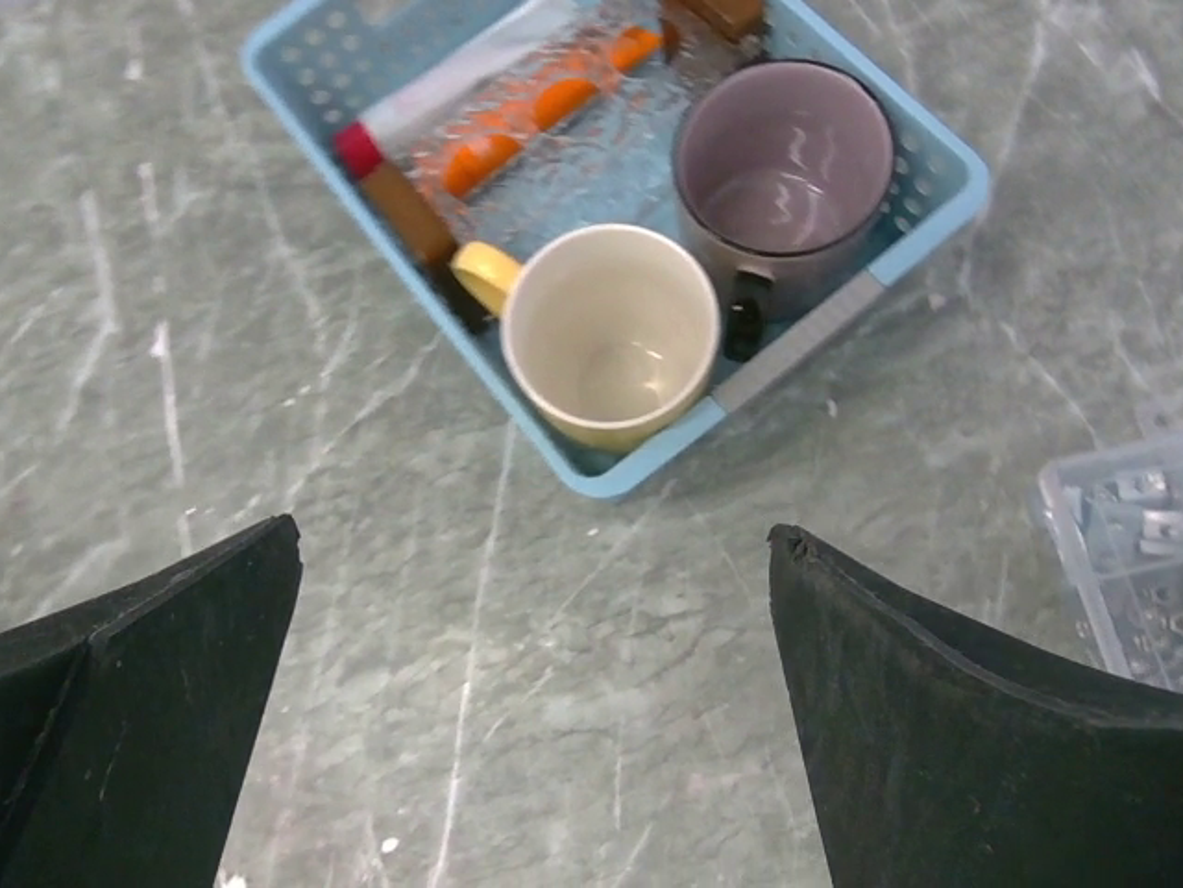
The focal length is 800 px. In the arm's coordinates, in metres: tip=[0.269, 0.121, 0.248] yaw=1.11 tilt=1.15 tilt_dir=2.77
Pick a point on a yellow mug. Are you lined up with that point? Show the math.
Yellow mug: at (605, 306)
Spot straight below the gripper: (653, 614)
Error right in the picture ≈ -0.009 m
Error up in the picture ≈ 0.125 m
Picture right, in the arm's axes = (cos(yaw), sin(yaw)) = (cos(1.11), sin(1.11)) = (0.445, 0.896)
Picture up, in the arm's axes = (-sin(yaw), cos(yaw)) = (-0.896, 0.445)
Move = error right × picture right + error up × picture up = -0.009 × (0.445, 0.896) + 0.125 × (-0.896, 0.445) = (-0.116, 0.048) m
Target = tip + move = (0.269, 0.121) + (-0.116, 0.048) = (0.153, 0.169) m
Length of the move = √((-0.116)² + 0.048²) = 0.126 m
Lined up (within 0.02 m)? 0.126 ≥ 0.02, so no
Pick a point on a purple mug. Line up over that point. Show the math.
Purple mug: at (786, 152)
Spot straight below the gripper: (653, 614)
Error right in the picture ≈ 0.073 m
Error up in the picture ≈ 0.210 m
Picture right, in the arm's axes = (cos(yaw), sin(yaw)) = (cos(1.11), sin(1.11)) = (0.445, 0.896)
Picture up, in the arm's axes = (-sin(yaw), cos(yaw)) = (-0.896, 0.445)
Move = error right × picture right + error up × picture up = 0.073 × (0.445, 0.896) + 0.210 × (-0.896, 0.445) = (-0.156, 0.159) m
Target = tip + move = (0.269, 0.121) + (-0.156, 0.159) = (0.113, 0.280) m
Length of the move = √((-0.156)² + 0.159²) = 0.223 m
Lined up before the move (within 0.02 m)? 0.223 ≥ 0.02, so no
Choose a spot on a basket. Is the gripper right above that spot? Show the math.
Basket: at (328, 56)
Spot straight below the gripper: (653, 614)
Error right in the picture ≈ -0.153 m
Error up in the picture ≈ 0.281 m
Picture right, in the arm's axes = (cos(yaw), sin(yaw)) = (cos(1.11), sin(1.11)) = (0.445, 0.896)
Picture up, in the arm's axes = (-sin(yaw), cos(yaw)) = (-0.896, 0.445)
Move = error right × picture right + error up × picture up = -0.153 × (0.445, 0.896) + 0.281 × (-0.896, 0.445) = (-0.320, -0.012) m
Target = tip + move = (0.269, 0.121) + (-0.320, -0.012) = (-0.051, 0.109) m
Length of the move = √((-0.320)² + (-0.012)²) = 0.320 m
Lined up (within 0.02 m)? 0.320 ≥ 0.02, so no
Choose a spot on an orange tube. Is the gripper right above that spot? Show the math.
Orange tube: at (487, 152)
Spot straight below the gripper: (653, 614)
Error right in the picture ≈ -0.066 m
Error up in the picture ≈ 0.211 m
Picture right, in the arm's axes = (cos(yaw), sin(yaw)) = (cos(1.11), sin(1.11)) = (0.445, 0.896)
Picture up, in the arm's axes = (-sin(yaw), cos(yaw)) = (-0.896, 0.445)
Move = error right × picture right + error up × picture up = -0.066 × (0.445, 0.896) + 0.211 × (-0.896, 0.445) = (-0.218, 0.035) m
Target = tip + move = (0.269, 0.121) + (-0.218, 0.035) = (0.051, 0.156) m
Length of the move = √((-0.218)² + 0.035²) = 0.221 m
Lined up (within 0.02 m)? 0.221 ≥ 0.02, so no
